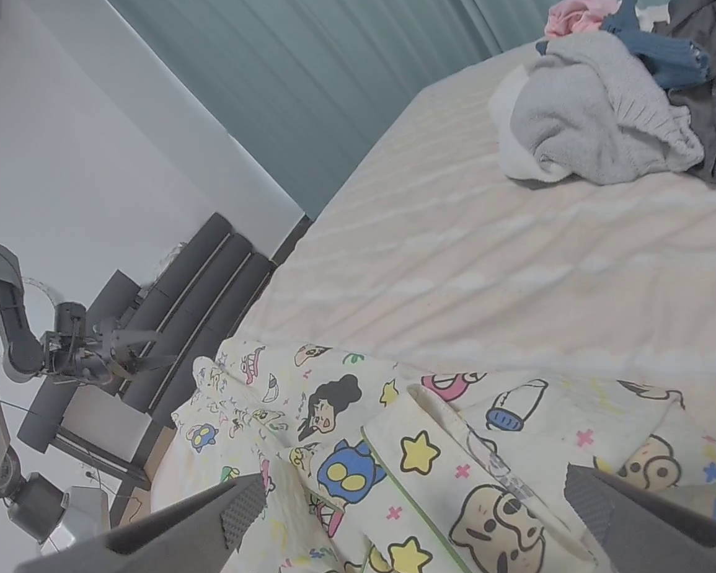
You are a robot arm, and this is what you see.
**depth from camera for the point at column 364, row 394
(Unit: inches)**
approx. 9.7 in

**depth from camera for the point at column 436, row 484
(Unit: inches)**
approx. 5.5 in

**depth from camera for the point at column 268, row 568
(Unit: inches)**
approx. 7.0 in

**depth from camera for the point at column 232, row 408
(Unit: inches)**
approx. 14.5 in

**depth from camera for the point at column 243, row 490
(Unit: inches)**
approx. 3.1 in

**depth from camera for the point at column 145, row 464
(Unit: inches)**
approx. 63.9 in

